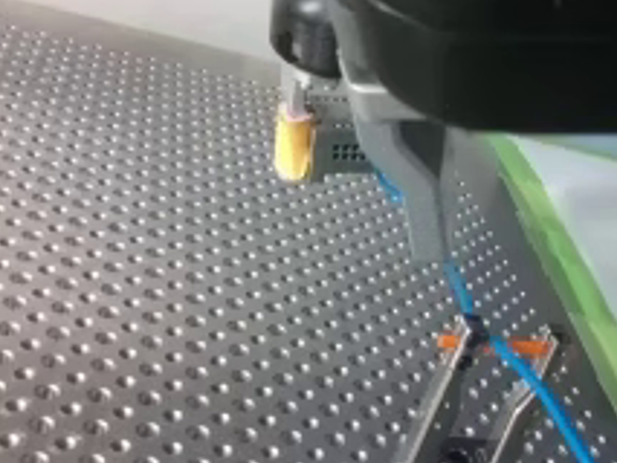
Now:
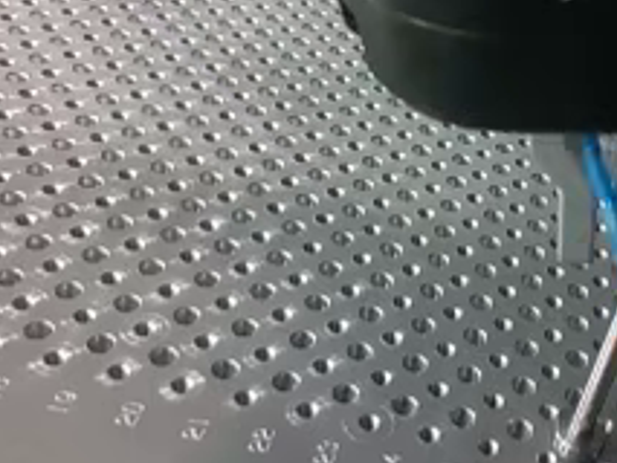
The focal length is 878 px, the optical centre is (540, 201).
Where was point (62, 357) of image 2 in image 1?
out of view
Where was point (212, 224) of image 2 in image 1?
out of view
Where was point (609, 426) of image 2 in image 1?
out of view
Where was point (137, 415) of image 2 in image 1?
out of view
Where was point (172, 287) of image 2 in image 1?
out of view
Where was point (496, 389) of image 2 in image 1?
out of view
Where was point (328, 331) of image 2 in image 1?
out of view
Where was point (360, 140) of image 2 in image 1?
[19, 401]
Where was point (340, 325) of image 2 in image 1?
out of view
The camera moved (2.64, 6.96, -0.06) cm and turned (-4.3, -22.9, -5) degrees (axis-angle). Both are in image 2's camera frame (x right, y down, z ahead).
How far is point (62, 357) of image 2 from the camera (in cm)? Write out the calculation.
In image 1: out of view, so can't triangulate
Estimated depth: about 28.0 cm
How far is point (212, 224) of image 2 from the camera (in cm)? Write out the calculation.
In image 1: out of view, so can't triangulate
Estimated depth: about 34.9 cm
